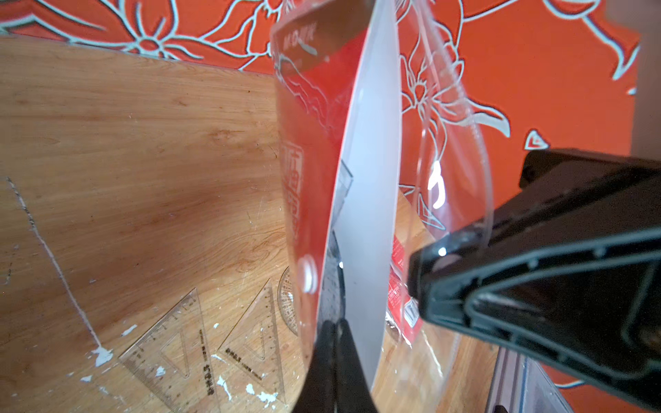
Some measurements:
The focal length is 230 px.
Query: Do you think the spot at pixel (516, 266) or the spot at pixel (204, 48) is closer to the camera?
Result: spot at pixel (516, 266)
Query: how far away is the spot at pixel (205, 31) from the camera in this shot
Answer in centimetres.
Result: 40.1
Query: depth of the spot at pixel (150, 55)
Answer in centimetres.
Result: 37.8
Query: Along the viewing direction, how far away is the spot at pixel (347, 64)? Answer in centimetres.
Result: 6.7
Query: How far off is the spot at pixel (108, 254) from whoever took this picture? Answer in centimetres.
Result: 21.8
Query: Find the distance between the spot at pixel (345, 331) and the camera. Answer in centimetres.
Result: 8.6
